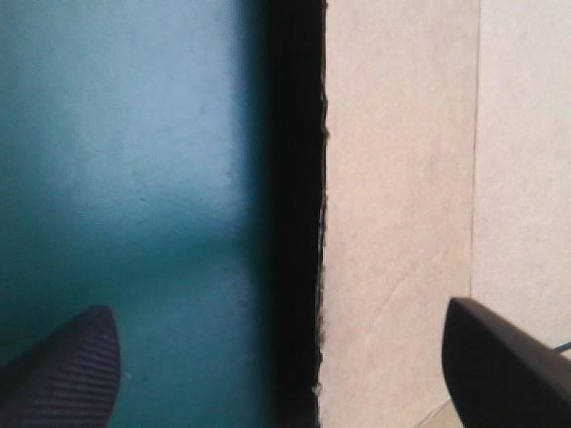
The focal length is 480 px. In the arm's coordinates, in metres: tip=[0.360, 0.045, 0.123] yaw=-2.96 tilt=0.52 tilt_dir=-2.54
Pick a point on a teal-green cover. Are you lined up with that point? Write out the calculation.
Teal-green cover: at (117, 146)
Going straight down, the gripper lands at: (221, 288)
Offset right in the picture ≈ -0.029 m
Offset up in the picture ≈ 0.048 m
Picture right, in the arm's axes = (cos(yaw), sin(yaw)) = (cos(-2.96), sin(-2.96)) = (-0.984, -0.181)
Picture up, in the arm's axes = (-sin(yaw), cos(yaw)) = (0.181, -0.984)
Move = offset right · picture right + offset up · picture up = -0.029 · (-0.984, -0.181) + 0.048 · (0.181, -0.984) = (0.037, -0.042) m
Target = tip + move = (0.360, 0.045) + (0.037, -0.042) = (0.397, 0.003) m
Distance to move = √(0.037² + (-0.042)²) = 0.056 m
Lined up (within 0.02 m)? 0.056 ≥ 0.02, so no
